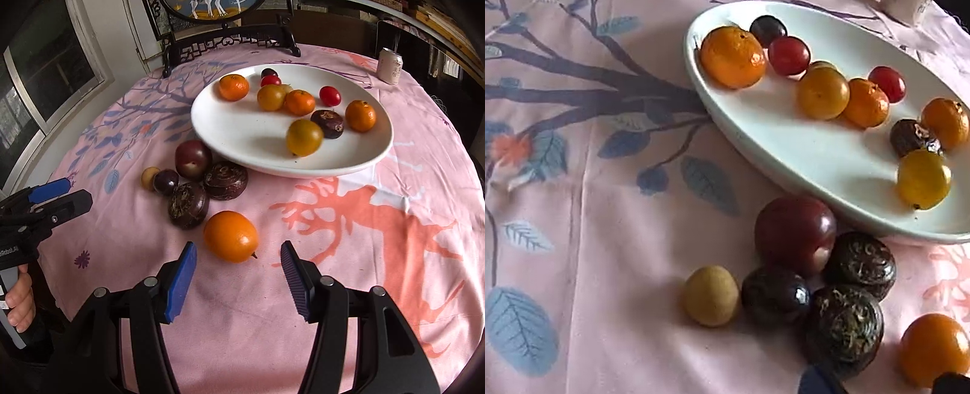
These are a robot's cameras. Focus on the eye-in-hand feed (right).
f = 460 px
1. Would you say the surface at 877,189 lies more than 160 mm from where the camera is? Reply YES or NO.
YES
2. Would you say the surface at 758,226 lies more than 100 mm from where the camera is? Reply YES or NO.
YES
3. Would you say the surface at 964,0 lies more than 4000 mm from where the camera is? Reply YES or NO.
NO
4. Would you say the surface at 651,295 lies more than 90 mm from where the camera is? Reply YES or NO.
YES
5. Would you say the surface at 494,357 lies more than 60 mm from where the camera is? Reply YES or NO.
YES
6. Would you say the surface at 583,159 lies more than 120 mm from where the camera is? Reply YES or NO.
YES
